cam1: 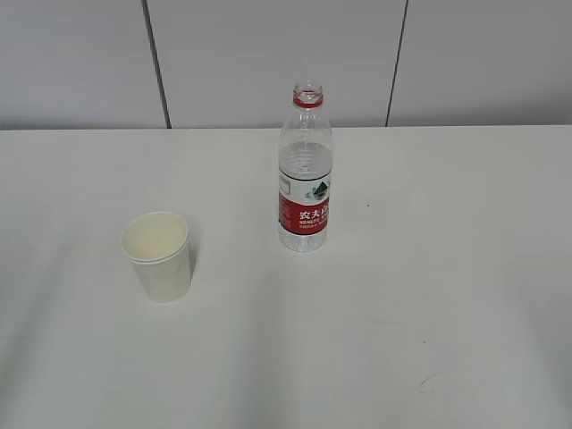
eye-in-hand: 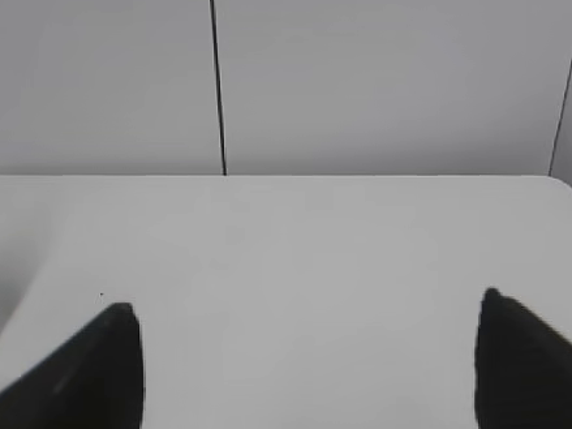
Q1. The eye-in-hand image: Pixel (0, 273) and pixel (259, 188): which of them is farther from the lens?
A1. pixel (259, 188)

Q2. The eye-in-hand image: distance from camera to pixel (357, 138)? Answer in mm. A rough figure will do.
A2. ~711 millimetres

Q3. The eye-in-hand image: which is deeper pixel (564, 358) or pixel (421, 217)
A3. pixel (421, 217)

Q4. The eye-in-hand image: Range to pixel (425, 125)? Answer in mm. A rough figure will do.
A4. ~705 millimetres

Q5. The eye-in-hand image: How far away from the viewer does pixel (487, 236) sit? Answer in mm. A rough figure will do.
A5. ~601 millimetres

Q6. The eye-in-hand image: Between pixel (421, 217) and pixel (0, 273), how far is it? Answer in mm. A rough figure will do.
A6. ~388 millimetres

